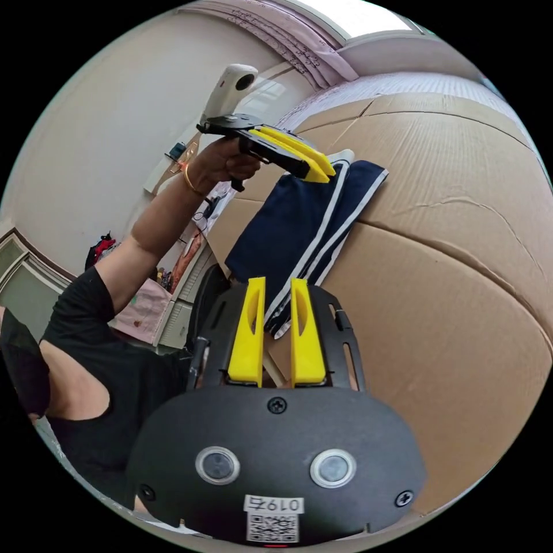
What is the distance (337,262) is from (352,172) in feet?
0.835

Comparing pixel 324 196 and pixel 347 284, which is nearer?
pixel 347 284

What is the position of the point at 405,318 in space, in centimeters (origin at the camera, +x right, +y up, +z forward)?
(21.1, -6.1, 21.0)

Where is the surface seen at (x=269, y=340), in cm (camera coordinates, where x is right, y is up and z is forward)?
(-1.7, -14.9, 39.0)

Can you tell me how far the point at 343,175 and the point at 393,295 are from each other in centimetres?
30.7

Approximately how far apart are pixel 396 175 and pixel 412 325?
0.372 meters

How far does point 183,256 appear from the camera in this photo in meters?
1.750

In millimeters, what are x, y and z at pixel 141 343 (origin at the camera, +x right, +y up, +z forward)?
(-1911, -890, 1704)

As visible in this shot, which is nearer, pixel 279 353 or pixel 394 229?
pixel 394 229

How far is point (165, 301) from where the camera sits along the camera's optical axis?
1608 millimetres

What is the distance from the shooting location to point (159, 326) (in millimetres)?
1708

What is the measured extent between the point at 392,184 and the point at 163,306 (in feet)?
7.136

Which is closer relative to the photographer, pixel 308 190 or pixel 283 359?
pixel 283 359

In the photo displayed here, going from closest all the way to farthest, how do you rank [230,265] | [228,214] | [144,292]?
[230,265]
[228,214]
[144,292]

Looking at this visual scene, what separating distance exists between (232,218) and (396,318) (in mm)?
977

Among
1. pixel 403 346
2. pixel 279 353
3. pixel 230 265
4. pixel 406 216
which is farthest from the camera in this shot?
pixel 230 265

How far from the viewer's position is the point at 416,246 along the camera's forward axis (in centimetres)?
23.1

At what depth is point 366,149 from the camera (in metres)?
0.410

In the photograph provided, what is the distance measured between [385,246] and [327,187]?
8.54 inches

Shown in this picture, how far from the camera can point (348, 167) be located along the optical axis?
34.1cm

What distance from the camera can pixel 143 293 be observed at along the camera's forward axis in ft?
4.950

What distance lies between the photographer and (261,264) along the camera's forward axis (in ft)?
1.622

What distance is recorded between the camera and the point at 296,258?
0.398m
